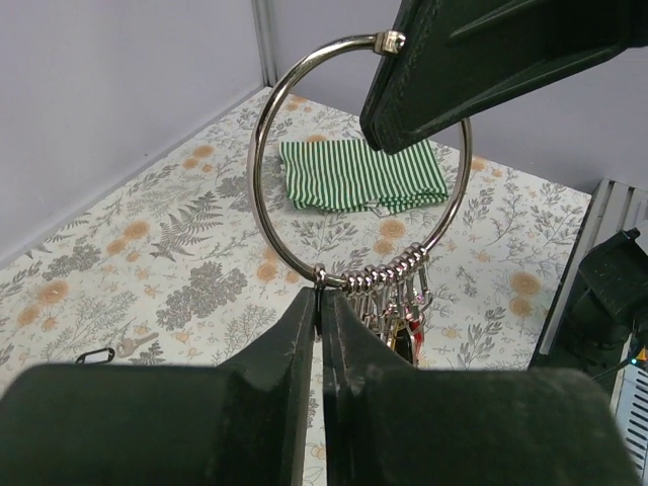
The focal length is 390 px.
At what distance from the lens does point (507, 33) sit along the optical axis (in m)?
0.12

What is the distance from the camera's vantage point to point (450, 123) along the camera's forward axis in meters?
0.13

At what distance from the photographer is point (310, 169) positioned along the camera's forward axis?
68.4 cm

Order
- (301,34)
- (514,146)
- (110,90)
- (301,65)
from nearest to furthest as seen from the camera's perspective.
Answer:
(301,65) → (110,90) → (514,146) → (301,34)

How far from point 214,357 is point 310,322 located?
42.3cm

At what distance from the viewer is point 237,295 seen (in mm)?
548

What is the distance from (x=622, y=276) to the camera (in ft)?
1.27

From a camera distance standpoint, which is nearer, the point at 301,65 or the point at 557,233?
the point at 301,65

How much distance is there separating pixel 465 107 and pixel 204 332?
464mm

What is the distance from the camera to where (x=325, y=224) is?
627mm

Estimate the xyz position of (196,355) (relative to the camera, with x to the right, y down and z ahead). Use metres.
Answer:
(-0.162, 0.135, 0.492)

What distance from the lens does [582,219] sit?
2.017 ft

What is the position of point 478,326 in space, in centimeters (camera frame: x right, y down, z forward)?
(19.5, 10.0, 50.3)

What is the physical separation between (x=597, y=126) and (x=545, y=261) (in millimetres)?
257

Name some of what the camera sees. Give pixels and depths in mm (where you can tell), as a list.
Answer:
- keyring (254,152)
- green striped cloth (354,172): 684 mm
- keys (400,314): 169 mm

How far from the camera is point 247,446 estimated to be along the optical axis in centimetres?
4.1

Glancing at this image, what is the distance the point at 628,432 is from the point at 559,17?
472mm

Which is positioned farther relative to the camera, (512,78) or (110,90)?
(110,90)
